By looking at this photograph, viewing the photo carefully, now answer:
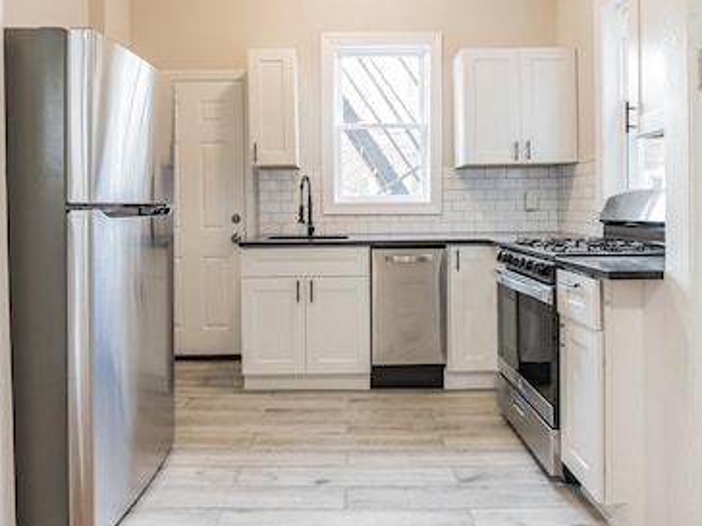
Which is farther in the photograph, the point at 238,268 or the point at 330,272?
the point at 238,268

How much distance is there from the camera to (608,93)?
360 centimetres

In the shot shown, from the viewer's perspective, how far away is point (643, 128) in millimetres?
2675

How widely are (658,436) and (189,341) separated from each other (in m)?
3.44

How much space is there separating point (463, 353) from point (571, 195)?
132 cm

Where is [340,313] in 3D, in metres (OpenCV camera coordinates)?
(-0.06, 0.30, 3.83)

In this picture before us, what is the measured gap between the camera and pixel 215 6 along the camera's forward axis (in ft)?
14.6

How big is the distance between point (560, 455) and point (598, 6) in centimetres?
256

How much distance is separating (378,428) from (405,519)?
970 millimetres

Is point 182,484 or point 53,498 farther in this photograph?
point 182,484

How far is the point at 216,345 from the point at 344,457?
2081mm

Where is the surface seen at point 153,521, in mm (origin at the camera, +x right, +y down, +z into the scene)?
(-693, 901, 2281)

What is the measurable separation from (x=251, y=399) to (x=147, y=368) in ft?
4.46

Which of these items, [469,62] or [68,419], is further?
[469,62]

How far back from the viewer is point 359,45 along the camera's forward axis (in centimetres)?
439

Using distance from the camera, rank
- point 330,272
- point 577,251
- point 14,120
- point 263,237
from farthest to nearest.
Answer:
point 263,237 > point 330,272 > point 577,251 > point 14,120

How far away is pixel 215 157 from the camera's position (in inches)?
183

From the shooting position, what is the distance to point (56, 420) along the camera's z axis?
6.51ft

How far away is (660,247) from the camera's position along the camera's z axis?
2.61 meters

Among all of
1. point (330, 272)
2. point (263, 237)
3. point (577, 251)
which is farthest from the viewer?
point (263, 237)

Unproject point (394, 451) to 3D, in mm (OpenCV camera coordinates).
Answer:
(198, 850, 2918)

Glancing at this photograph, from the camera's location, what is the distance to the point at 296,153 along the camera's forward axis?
4.26m

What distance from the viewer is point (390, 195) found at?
15.0 feet
